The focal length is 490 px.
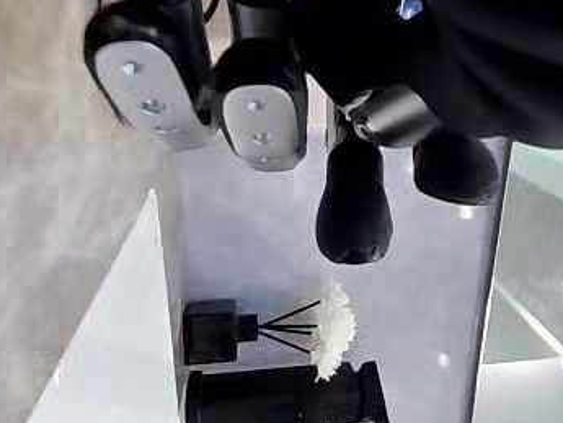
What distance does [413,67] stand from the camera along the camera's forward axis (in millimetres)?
75

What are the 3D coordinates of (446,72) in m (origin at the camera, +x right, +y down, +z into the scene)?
(0.024, -0.020, 0.070)

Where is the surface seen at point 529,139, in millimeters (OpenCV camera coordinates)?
(38, -11, 71)

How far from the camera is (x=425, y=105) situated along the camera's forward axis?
0.081 m

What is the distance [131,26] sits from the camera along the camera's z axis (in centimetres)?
8.5

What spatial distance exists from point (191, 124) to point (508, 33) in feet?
0.241

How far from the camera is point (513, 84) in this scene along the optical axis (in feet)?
0.196

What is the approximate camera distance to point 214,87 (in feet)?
0.319

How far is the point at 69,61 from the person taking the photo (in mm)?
147

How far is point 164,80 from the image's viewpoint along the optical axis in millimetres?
96

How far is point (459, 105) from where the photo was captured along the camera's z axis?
2.84 inches

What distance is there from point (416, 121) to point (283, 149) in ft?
0.119

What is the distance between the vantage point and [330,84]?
89 millimetres

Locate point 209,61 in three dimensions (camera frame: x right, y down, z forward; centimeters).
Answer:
(-1.5, -3.2, 10.4)
